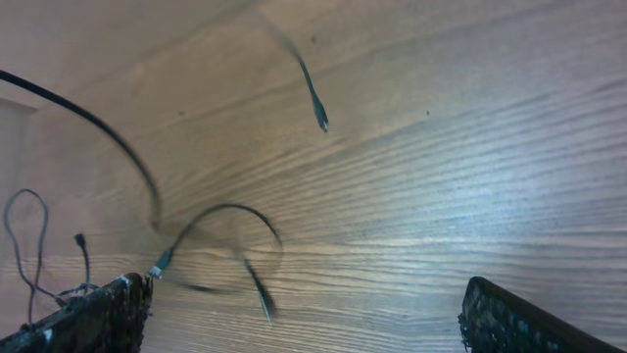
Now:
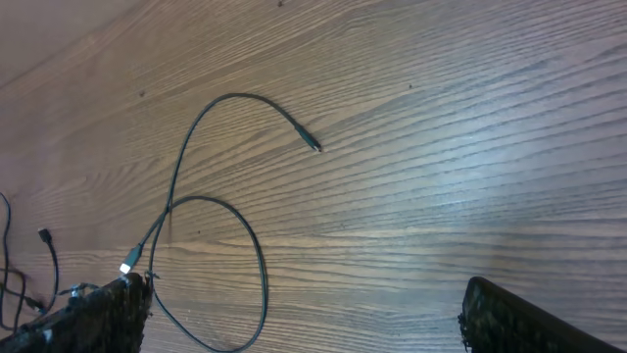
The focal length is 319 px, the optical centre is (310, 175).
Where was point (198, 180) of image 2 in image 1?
[230, 192]
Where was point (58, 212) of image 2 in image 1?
[93, 218]
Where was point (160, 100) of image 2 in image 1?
[198, 119]
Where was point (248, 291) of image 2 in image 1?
[272, 295]
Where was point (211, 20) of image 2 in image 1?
[250, 51]
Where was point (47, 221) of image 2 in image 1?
[82, 226]
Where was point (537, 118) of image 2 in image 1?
[540, 142]
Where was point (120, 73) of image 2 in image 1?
[163, 94]
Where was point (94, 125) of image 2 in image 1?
[135, 139]
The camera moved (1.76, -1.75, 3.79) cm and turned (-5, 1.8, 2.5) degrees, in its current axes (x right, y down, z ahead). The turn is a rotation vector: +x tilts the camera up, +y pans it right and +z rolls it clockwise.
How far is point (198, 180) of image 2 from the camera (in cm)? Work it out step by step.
In image 1: (230, 192)
Lens distortion: small
Without the rotation = (230, 192) rotated by (5, -1.8, -2.5) degrees = (220, 168)
Shift in x = 220 - 198 = 22 px
Pixels from centre = 220 - 310 = -90 px
Depth = (focal length · move right - pixels from centre · move ahead) / shift = (319 · 1.76 - (-90) · 3.79) / 22 = (561.44 - (-341.1)) / 22 = 902.54 / 22 = 41.0 cm
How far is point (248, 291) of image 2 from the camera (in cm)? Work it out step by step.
In image 1: (272, 295)
Lens distortion: small
Without the rotation = (272, 295) rotated by (5, -1.8, -2.5) degrees = (268, 266)
Shift in y = 266 - 291 = -25 px
Pixels from centre = 266 - 175 = 91 px
Depth = (focal length · move down - pixels from centre · move ahead) / shift = (319 · (-1.75) - 91 · 3.79) / (-25) = (-558.25 - 344.89) / (-25) = -903.14 / (-25) = 36.1 cm
